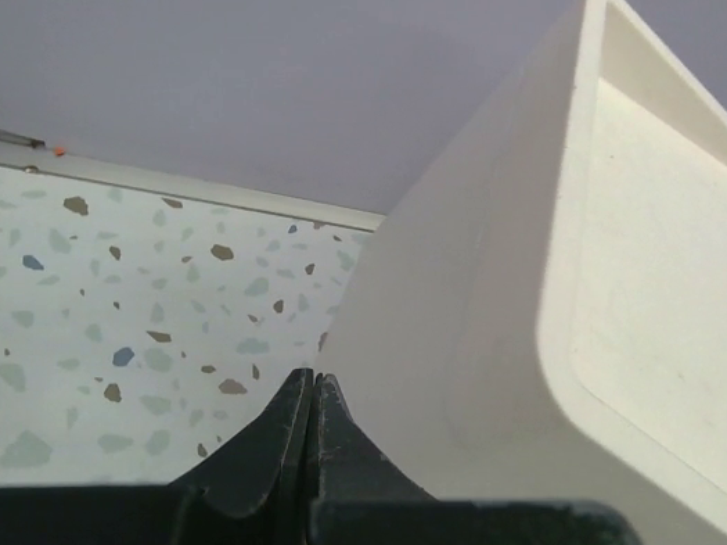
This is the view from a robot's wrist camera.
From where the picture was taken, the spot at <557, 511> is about 0.03 m away.
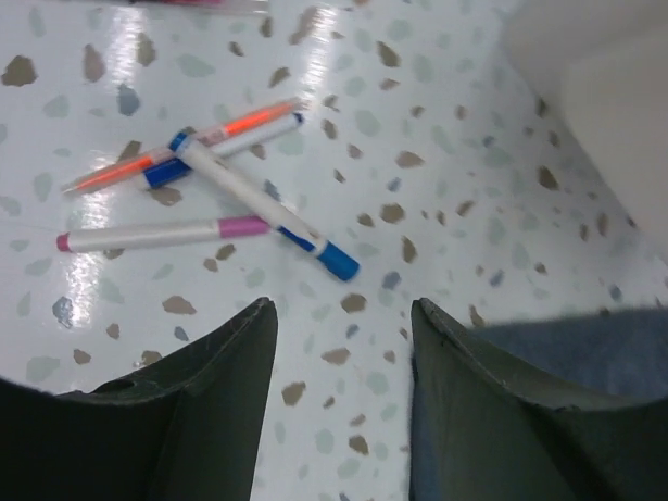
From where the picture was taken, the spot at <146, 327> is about 0.28 m away.
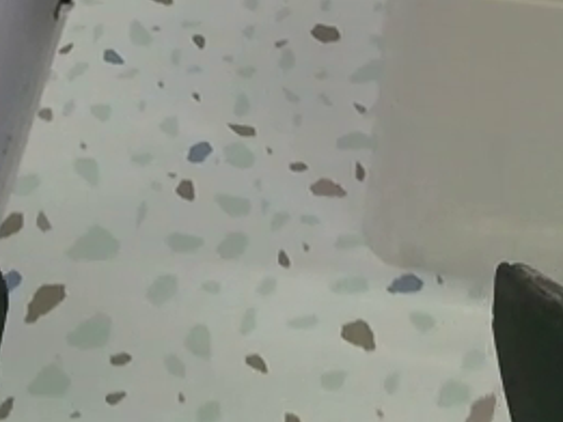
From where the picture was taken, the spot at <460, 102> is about 0.32 m away.
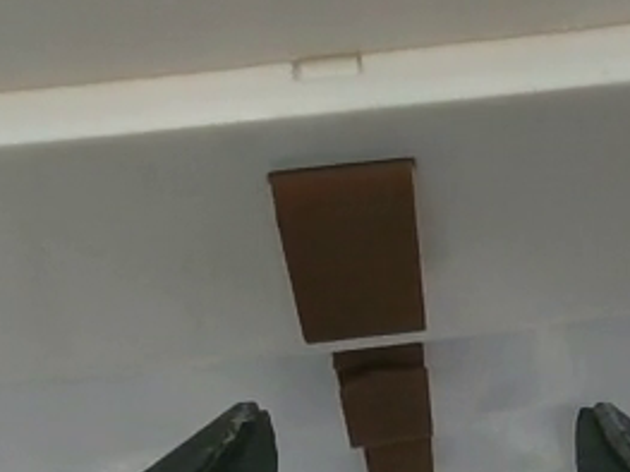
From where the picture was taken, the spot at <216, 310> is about 0.17 m away.
